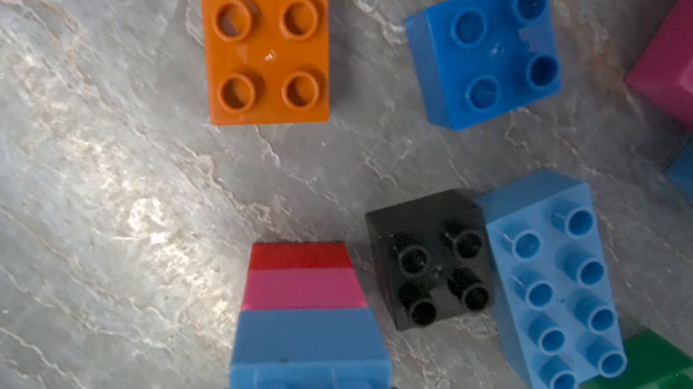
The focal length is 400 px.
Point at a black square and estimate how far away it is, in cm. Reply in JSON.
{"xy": [428, 233], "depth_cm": 11.6}
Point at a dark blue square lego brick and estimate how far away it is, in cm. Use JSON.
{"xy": [484, 49], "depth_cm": 10.6}
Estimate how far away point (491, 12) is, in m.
0.10
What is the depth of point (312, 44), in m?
0.10
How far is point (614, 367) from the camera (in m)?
0.13
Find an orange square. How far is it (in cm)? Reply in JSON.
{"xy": [265, 27], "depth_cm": 10.0}
